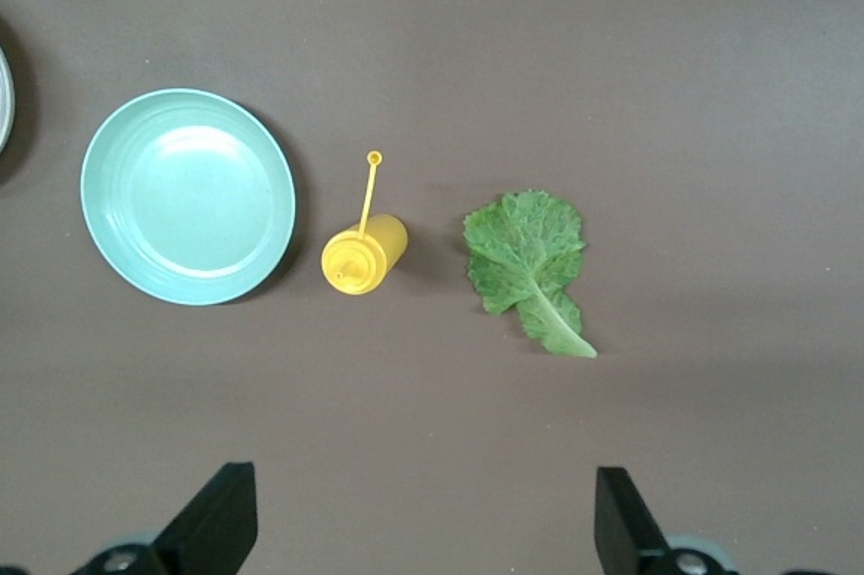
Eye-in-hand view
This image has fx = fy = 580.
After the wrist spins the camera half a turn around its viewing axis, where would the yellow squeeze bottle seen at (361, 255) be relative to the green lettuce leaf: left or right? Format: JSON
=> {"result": "right"}
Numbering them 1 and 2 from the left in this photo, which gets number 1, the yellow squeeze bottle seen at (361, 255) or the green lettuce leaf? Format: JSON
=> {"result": "the yellow squeeze bottle"}
